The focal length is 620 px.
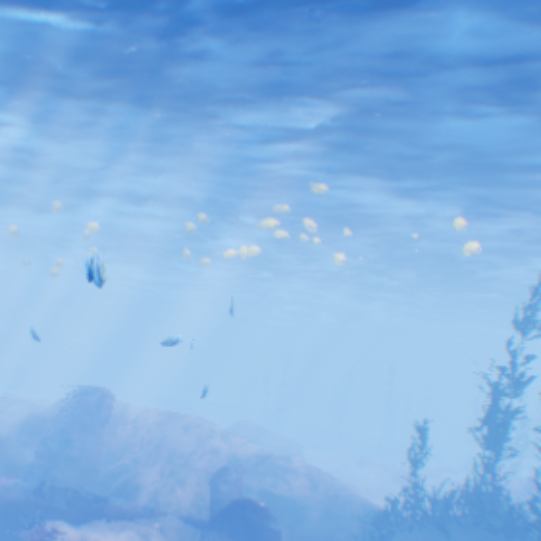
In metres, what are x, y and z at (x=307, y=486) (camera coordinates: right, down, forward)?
(1.15, 7.21, 20.18)

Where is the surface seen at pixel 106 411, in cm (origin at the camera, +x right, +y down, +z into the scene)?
(-631, 542, 2249)

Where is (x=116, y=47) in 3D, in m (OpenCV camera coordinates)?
(-3.83, -5.26, 15.40)

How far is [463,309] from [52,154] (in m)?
38.9

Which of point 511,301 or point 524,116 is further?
point 511,301

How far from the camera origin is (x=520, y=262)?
3459 centimetres

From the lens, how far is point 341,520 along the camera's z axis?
1824 cm

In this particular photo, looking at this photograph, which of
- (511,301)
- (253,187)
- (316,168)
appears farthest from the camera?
(511,301)

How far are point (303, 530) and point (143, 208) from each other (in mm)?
18438

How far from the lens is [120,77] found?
17.0 m

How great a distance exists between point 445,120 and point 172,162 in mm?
9723

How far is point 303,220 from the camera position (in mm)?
28112

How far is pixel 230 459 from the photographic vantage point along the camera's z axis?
22310 mm

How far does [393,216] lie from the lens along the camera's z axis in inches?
1109

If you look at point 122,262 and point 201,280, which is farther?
point 201,280

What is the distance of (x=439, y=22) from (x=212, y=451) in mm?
15493

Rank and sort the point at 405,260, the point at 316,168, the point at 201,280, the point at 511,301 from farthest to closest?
the point at 201,280 → the point at 511,301 → the point at 405,260 → the point at 316,168

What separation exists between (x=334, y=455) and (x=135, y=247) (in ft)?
69.9

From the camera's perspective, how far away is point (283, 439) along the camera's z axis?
129 feet

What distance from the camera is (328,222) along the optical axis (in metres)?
30.2

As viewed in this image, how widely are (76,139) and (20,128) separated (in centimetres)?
196

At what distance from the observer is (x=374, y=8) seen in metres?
13.5
